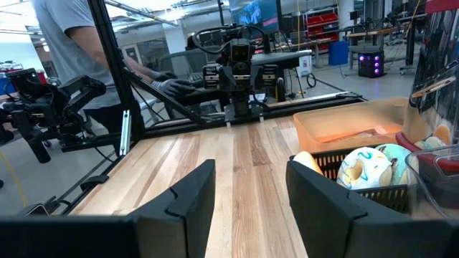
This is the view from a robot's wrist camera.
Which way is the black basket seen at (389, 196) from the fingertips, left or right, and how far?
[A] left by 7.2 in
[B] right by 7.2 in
[B] right by 7.2 in
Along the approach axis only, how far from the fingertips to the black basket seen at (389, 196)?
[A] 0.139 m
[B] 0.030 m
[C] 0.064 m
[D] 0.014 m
[A] 0.139 m
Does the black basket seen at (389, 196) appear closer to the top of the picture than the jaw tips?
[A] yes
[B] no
[B] no
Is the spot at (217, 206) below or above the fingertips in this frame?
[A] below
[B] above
[A] below
